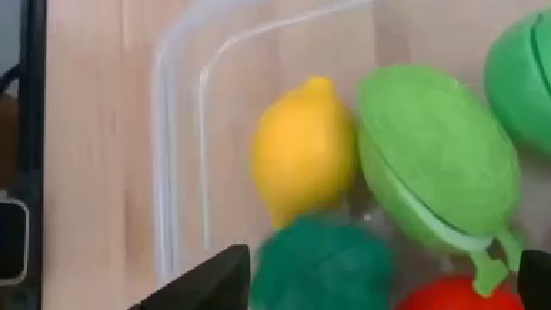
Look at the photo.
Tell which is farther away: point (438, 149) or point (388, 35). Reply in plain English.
Point (388, 35) is deeper.
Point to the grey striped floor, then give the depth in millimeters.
I can't see the grey striped floor here.
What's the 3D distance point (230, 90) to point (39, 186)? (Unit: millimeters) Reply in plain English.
My estimate is 126 millimeters.
